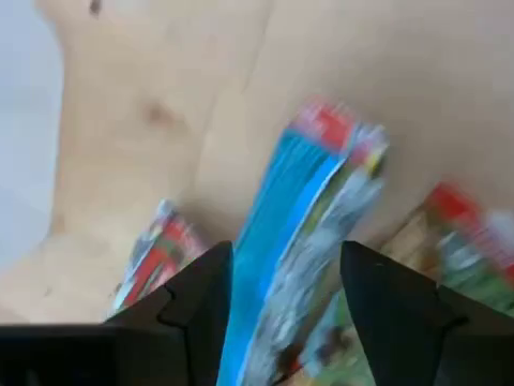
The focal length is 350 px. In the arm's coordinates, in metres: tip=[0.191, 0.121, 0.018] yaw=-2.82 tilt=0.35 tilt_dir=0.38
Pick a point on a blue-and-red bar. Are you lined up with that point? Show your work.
Blue-and-red bar: at (307, 225)
Where the gripper would land: (295, 240)
Error right in the picture ≈ 0.003 m
Error up in the picture ≈ 0.005 m
Picture right, in the arm's axes = (cos(yaw), sin(yaw)) = (cos(-2.82), sin(-2.82)) = (-0.949, -0.316)
Picture up, in the arm's axes = (-sin(yaw), cos(yaw)) = (0.316, -0.949)
Move = error right × picture right + error up × picture up = 0.003 × (-0.949, -0.316) + 0.005 × (0.316, -0.949) = (-0.001, -0.006) m
Goal = tip + move = (0.191, 0.121) + (-0.001, -0.006) = (0.190, 0.115) m
Distance to move = √((-0.001)² + (-0.006)²) = 0.006 m
Lined up (within 0.02 m)? 0.006 < 0.02, so yes
